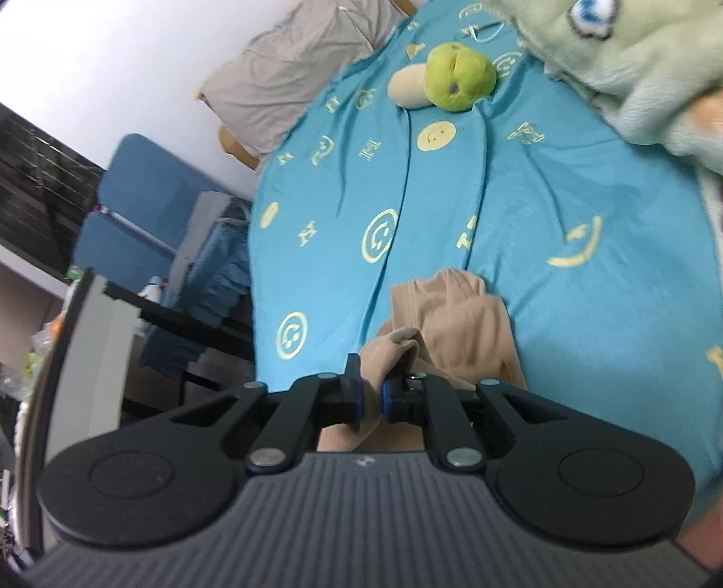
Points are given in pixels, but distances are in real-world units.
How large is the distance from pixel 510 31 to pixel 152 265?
5.251 ft

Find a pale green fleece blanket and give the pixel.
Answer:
(633, 59)

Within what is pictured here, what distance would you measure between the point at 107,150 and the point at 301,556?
5.174 ft

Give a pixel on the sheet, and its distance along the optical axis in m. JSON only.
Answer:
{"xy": [542, 190], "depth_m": 0.310}

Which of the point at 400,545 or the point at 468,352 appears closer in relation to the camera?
the point at 400,545

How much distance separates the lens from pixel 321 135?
0.768 metres

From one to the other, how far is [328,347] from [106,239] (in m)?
1.427

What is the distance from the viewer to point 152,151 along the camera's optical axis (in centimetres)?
108.7

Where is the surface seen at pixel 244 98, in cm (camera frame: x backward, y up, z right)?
(-89.8, 57.1, -38.8)

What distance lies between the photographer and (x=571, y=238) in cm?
26.3

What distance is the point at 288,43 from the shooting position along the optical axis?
0.836 metres

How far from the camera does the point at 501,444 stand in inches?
2.56

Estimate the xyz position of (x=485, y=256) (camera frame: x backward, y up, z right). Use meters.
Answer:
(-0.320, 0.024, 0.117)

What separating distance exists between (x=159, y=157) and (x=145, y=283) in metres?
0.613

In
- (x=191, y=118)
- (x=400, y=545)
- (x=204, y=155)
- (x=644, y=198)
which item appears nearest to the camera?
(x=400, y=545)

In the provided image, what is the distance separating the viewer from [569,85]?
1.111ft

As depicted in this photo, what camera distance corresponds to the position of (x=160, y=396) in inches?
56.99

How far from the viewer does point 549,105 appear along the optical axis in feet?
1.172

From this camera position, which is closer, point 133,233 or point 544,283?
point 544,283
